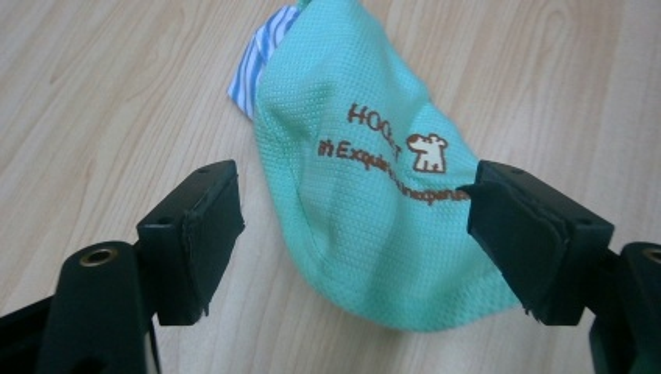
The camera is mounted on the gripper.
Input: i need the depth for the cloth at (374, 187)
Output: 14.7 cm.
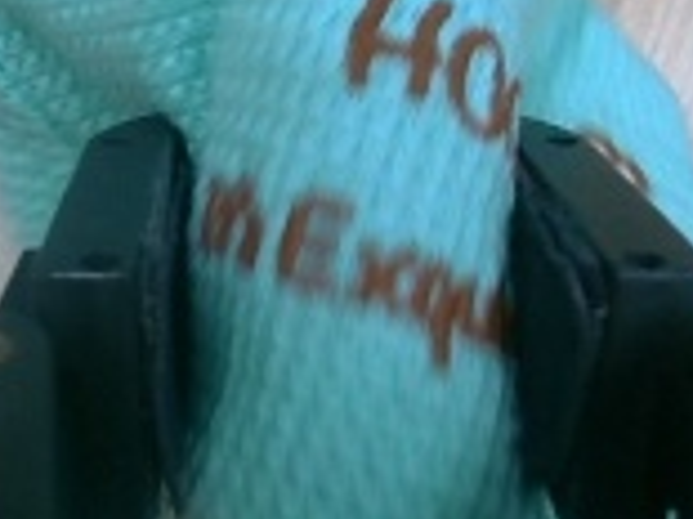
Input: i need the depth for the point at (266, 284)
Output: 8.3 cm.
